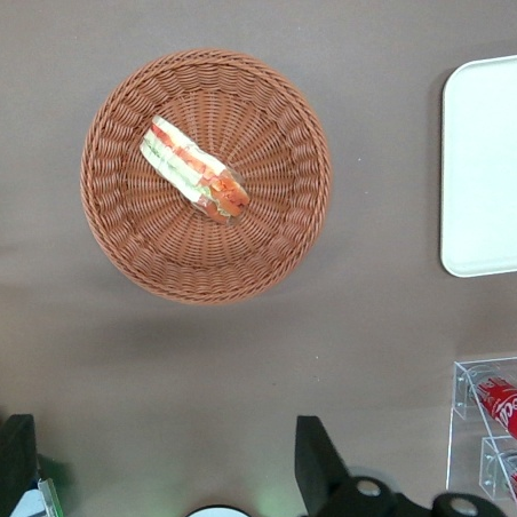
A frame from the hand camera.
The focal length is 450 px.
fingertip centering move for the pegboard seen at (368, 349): Not in view.
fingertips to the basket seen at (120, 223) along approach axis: 41.6 cm.
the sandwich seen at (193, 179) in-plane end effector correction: Right 0.6 cm / up 10.6 cm.
